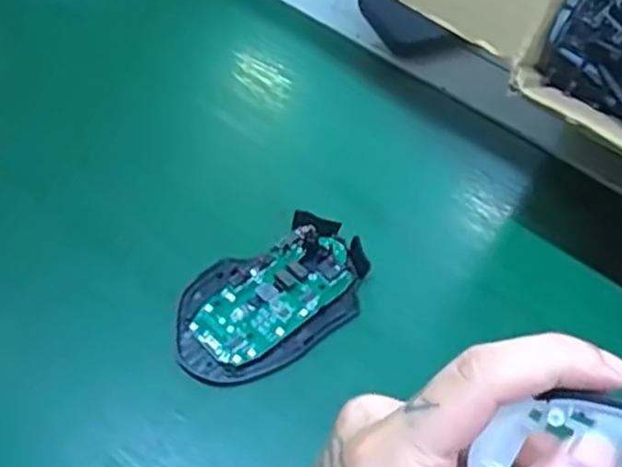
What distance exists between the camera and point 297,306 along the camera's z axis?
1.340 feet

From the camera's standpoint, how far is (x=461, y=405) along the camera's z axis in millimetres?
199

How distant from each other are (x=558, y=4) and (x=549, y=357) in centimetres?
22.2

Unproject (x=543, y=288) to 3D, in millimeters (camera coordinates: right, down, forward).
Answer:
(151, 35, 465)

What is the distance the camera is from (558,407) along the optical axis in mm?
207

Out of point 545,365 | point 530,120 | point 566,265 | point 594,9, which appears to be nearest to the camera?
point 545,365

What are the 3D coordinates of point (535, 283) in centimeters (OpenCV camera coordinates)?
(14.6, 3.3, 46.9)

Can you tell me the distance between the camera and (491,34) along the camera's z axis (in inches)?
14.77

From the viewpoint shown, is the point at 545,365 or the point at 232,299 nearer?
the point at 545,365

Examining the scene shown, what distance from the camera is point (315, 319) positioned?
40.7 cm

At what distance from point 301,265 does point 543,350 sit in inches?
9.14

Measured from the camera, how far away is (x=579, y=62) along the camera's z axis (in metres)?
0.366

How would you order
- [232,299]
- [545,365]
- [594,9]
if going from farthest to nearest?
[232,299] → [594,9] → [545,365]

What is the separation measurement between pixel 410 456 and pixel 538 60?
0.252 m

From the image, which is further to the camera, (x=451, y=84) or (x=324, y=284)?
(x=451, y=84)

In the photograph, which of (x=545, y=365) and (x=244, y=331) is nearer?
(x=545, y=365)

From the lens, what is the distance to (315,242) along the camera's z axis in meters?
0.422

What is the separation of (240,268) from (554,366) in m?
0.247

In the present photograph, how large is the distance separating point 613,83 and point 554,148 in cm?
14.6

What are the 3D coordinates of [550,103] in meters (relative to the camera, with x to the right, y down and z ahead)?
(0.119, -0.065, 0.358)

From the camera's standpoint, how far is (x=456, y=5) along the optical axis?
39.1cm

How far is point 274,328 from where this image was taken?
0.400 meters

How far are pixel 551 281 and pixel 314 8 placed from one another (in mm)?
285
